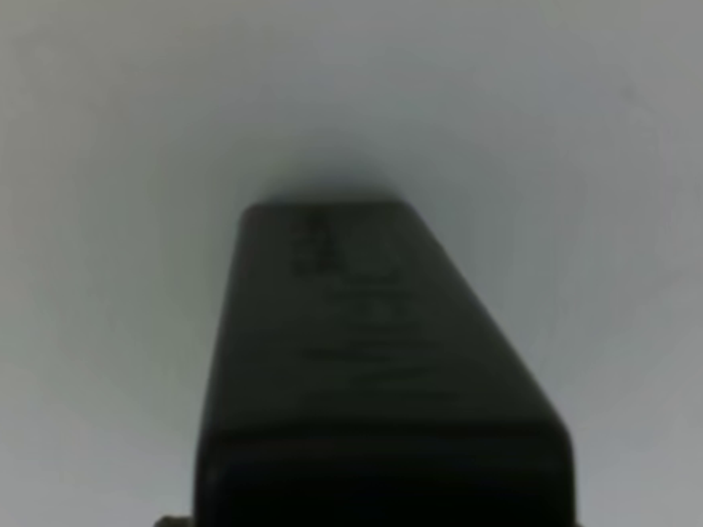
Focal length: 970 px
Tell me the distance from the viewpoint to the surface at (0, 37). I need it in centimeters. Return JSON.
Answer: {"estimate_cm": 16.4}
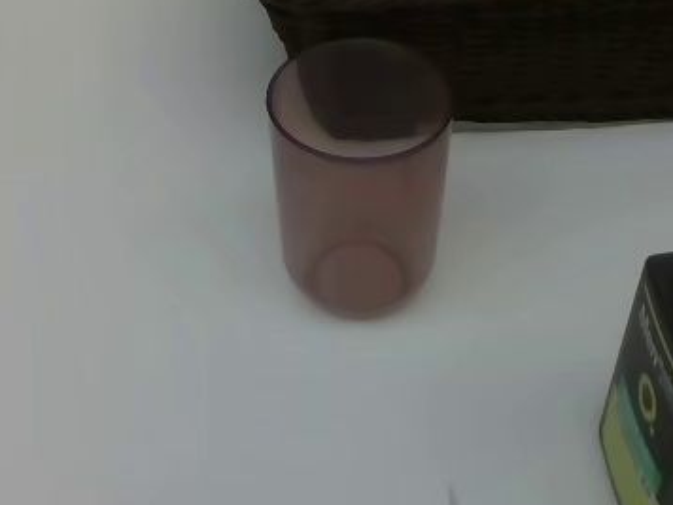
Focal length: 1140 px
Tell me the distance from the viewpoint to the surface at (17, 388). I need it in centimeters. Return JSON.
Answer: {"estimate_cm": 44.8}
